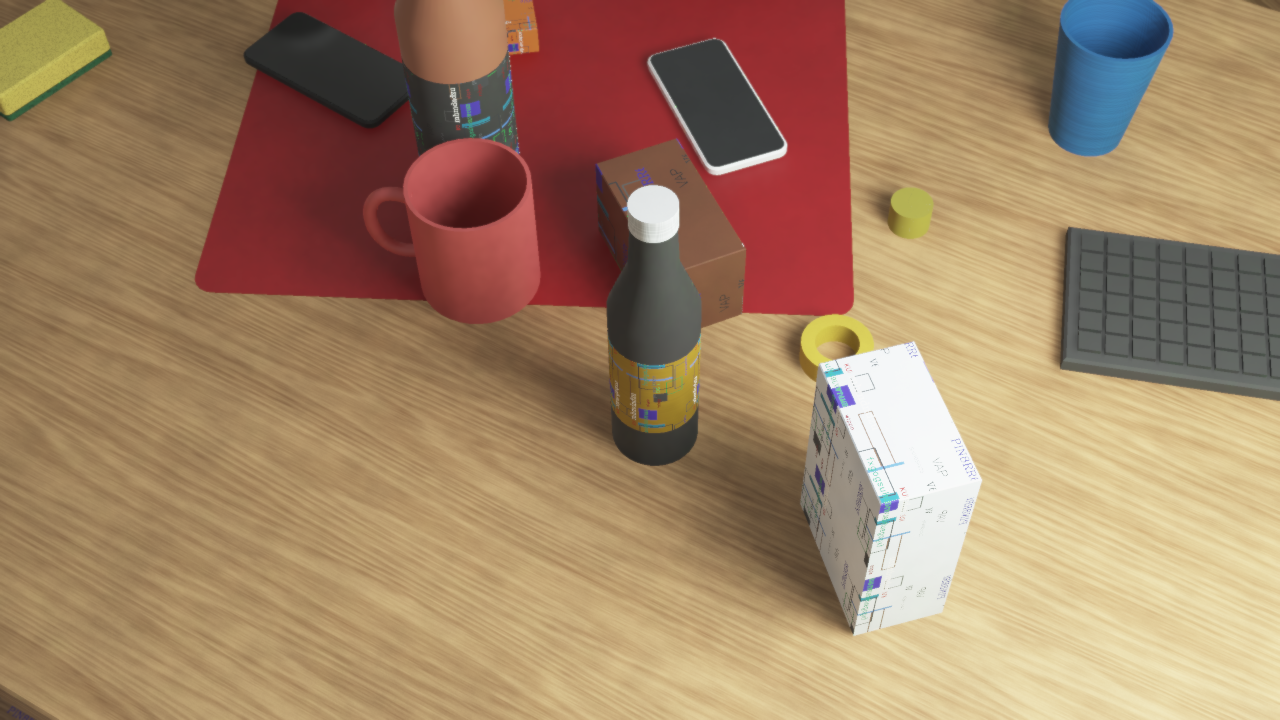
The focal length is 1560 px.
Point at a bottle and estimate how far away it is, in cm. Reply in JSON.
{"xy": [654, 337], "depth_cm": 95.9}
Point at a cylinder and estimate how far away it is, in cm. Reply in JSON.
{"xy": [910, 213], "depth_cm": 117.8}
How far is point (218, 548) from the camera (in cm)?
103.6
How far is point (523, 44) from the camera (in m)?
1.316
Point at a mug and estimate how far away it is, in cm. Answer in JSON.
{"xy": [467, 258], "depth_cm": 108.9}
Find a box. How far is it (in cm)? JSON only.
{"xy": [886, 487], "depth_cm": 87.3}
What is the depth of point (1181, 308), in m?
1.128
